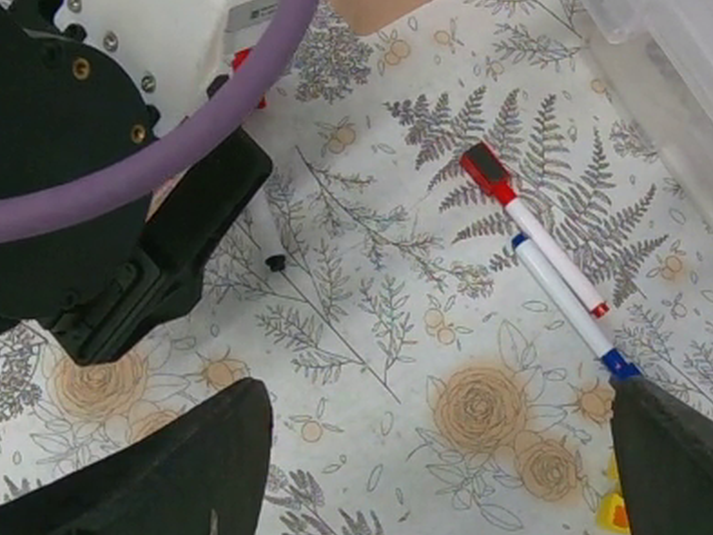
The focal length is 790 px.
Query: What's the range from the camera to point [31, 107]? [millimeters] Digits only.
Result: 157
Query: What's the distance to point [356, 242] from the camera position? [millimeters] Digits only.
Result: 385
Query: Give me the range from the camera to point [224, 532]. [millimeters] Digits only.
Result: 119
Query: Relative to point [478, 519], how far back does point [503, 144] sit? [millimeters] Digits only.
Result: 65
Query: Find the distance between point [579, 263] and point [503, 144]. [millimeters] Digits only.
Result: 74
